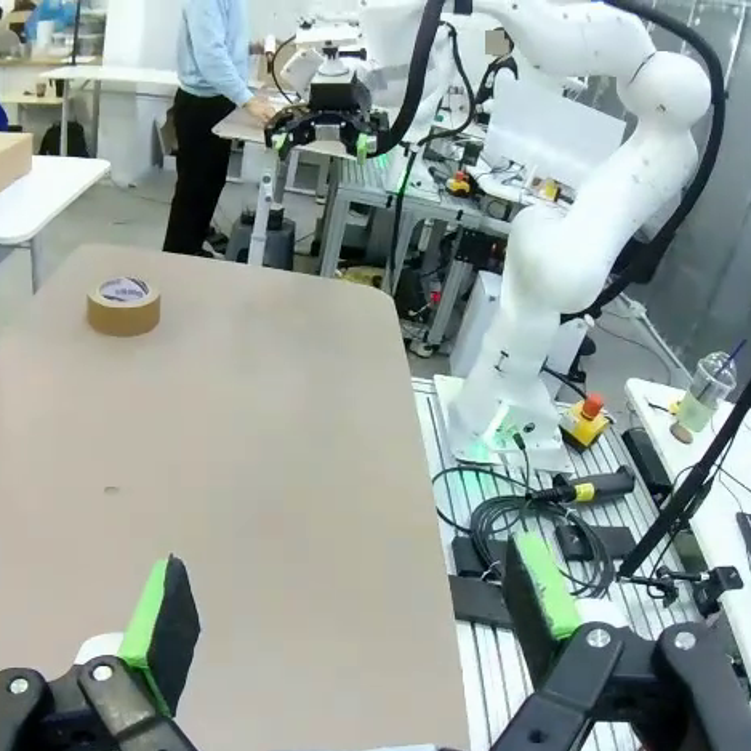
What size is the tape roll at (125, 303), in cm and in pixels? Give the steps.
Real span ≈ 10.2 cm
Opposite edges: (88, 306), (159, 306)
Span in the image = 159 - 88 = 71 px
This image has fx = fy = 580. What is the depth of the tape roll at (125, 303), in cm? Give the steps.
Depth = focal length * real span / span in the image = 580 * 10.2 / 71 = 83.3 cm
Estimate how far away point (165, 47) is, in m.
3.52
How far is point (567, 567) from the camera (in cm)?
78.8
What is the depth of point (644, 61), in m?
0.63
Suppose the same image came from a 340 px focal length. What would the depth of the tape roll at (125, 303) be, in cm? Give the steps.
Depth = focal length * real span / span in the image = 340 * 10.2 / 71 = 48.8 cm
